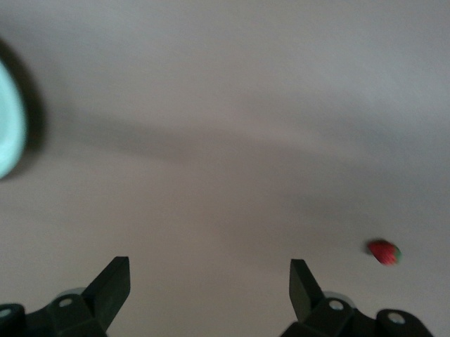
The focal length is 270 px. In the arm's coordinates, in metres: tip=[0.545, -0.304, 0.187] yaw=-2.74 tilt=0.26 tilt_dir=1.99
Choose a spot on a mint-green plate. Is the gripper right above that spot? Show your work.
Mint-green plate: pixel (13, 117)
Spot straight below the gripper: (217, 168)
Gap right in the image ≈ -0.226 m
Gap up in the image ≈ 0.072 m
Image right, in the arm's axes = (cos(yaw), sin(yaw)) = (cos(-2.74), sin(-2.74)) = (-0.920, -0.391)
Image up, in the arm's axes = (-sin(yaw), cos(yaw)) = (0.391, -0.920)
Move = gap right × image right + gap up × image up = -0.226 × (-0.920, -0.391) + 0.072 × (0.391, -0.920) = (0.236, 0.022) m
Goal = tip + move = (0.545, -0.304) + (0.236, 0.022) = (0.781, -0.282) m
Length of the move = √(0.236² + 0.022²) = 0.237 m
Lined up (within 0.02 m)? 0.237 ≥ 0.02, so no
